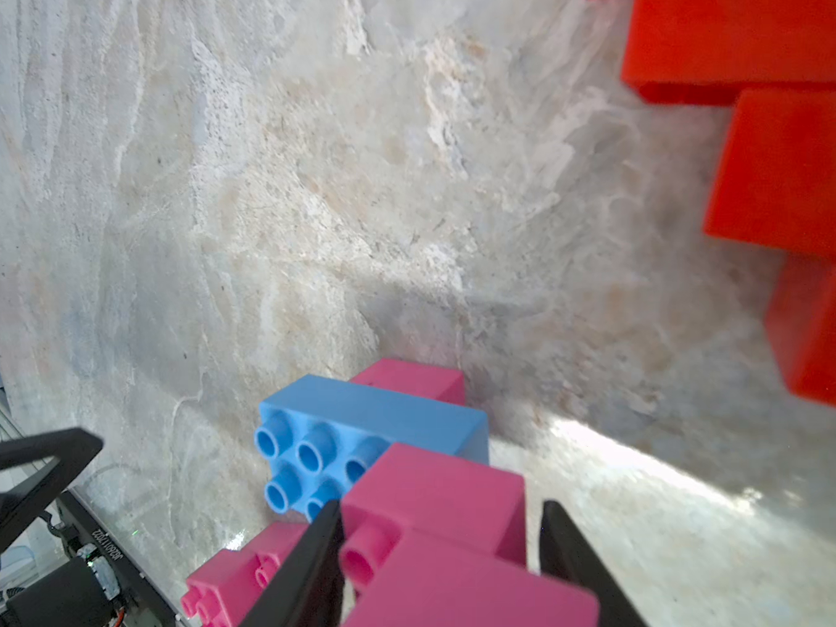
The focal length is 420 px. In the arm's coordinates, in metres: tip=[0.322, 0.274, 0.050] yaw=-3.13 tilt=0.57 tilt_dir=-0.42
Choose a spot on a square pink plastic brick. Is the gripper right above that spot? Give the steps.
Square pink plastic brick: at (428, 382)
Spot straight below the gripper: (514, 440)
Gap right in the picture: about -0.025 m
Gap up in the picture: about 0.016 m
Picture right, in the arm's axes = (cos(yaw), sin(yaw)) = (cos(-3.13), sin(-3.13)) = (-1.000, -0.012)
Picture up, in the arm's axes = (-sin(yaw), cos(yaw)) = (0.012, -1.000)
Move = gap right * picture right + gap up * picture up = -0.025 * (-1.000, -0.012) + 0.016 * (0.012, -1.000) = (0.025, -0.016) m
Goal = tip + move = (0.322, 0.274) + (0.025, -0.016) = (0.347, 0.258) m
Length of the move = sqrt(0.025^2 + (-0.016)^2) = 0.030 m
Lined up (within 0.02 m)? 0.030 >= 0.02, so no
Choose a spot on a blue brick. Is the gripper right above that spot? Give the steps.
Blue brick: at (334, 423)
Spot straight below the gripper: (514, 440)
Gap right in the picture: about -0.035 m
Gap up in the picture: about 0.014 m
Picture right, in the arm's axes = (cos(yaw), sin(yaw)) = (cos(-3.13), sin(-3.13)) = (-1.000, -0.012)
Picture up, in the arm's axes = (-sin(yaw), cos(yaw)) = (0.012, -1.000)
Move = gap right * picture right + gap up * picture up = -0.035 * (-1.000, -0.012) + 0.014 * (0.012, -1.000) = (0.035, -0.014) m
Goal = tip + move = (0.322, 0.274) + (0.035, -0.014) = (0.357, 0.260) m
Length of the move = sqrt(0.035^2 + (-0.014)^2) = 0.038 m
Lined up (within 0.02 m)? 0.038 >= 0.02, so no
